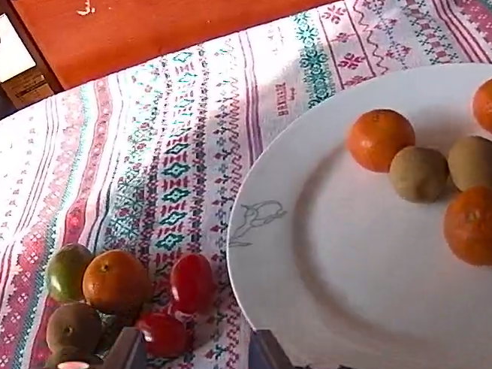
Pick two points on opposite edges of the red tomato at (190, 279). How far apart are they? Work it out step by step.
True span ≈ 2.8 cm
Endpoints: (185, 255), (198, 313)
Span in the image = √((198 - 185)² + (313 - 255)²) = 59 px
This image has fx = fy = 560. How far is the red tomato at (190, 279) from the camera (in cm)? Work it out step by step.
Distance = focal length × true span / span in the image = 560 × 2.8 / 59 = 26.6 cm
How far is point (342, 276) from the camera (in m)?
0.235
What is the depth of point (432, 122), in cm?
27.2
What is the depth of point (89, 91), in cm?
43.7
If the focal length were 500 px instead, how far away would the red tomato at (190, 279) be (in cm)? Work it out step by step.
Distance = focal length × true span / span in the image = 500 × 2.8 / 59 = 23.7 cm
